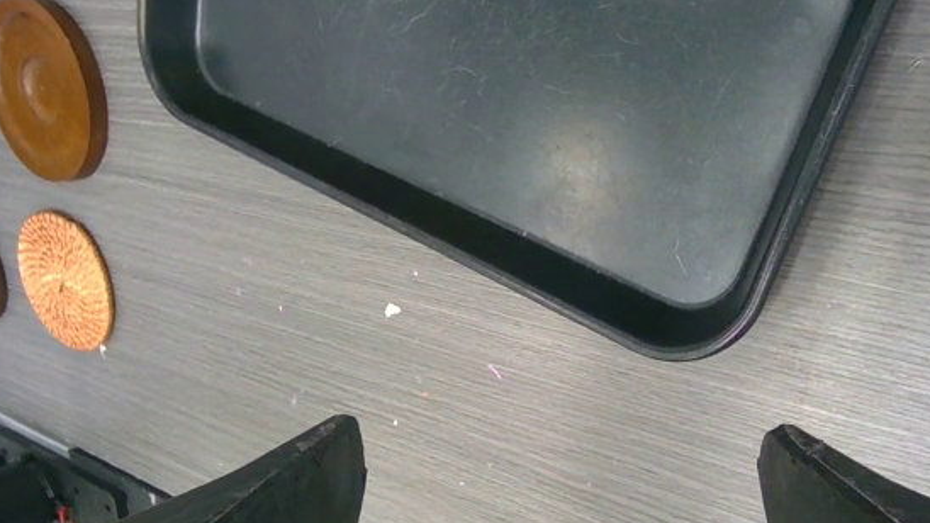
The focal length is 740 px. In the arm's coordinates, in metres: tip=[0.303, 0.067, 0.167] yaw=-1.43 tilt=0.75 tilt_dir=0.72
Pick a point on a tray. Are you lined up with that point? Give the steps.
Tray: pixel (565, 99)
Going straight down, the gripper lands at: (737, 309)
Error right in the picture ≈ -0.079 m
Error up in the picture ≈ 0.076 m
Picture right, in the arm's axes = (cos(yaw), sin(yaw)) = (cos(-1.43), sin(-1.43)) = (0.140, -0.990)
Picture up, in the arm's axes = (-sin(yaw), cos(yaw)) = (0.990, 0.140)
Move = error right × picture right + error up × picture up = -0.079 × (0.140, -0.990) + 0.076 × (0.990, 0.140) = (0.064, 0.089) m
Target = tip + move = (0.303, 0.067) + (0.064, 0.089) = (0.367, 0.156) m
Distance to move = √(0.064² + 0.089²) = 0.110 m
Lined up (within 0.02 m)? 0.110 ≥ 0.02, so no
